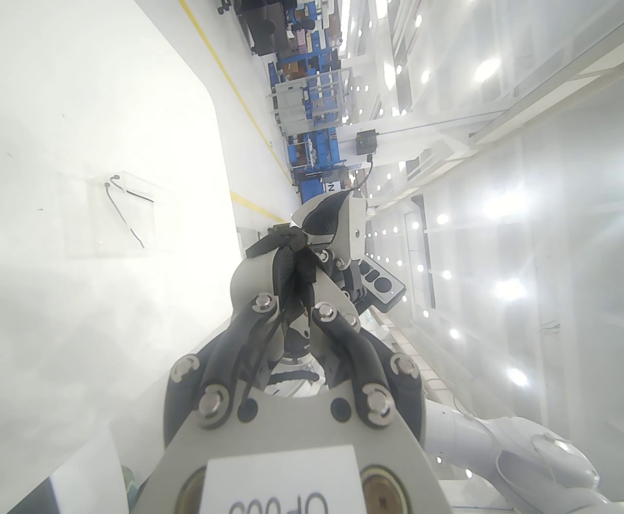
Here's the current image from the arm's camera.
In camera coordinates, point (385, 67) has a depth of 7.23 m.
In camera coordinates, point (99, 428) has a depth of 0.23 m.
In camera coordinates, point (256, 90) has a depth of 3.57 m.
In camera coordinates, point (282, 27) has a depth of 3.24 m.
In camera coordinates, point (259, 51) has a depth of 3.51 m.
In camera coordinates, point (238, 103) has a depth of 2.74 m.
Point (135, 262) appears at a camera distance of 0.30 m.
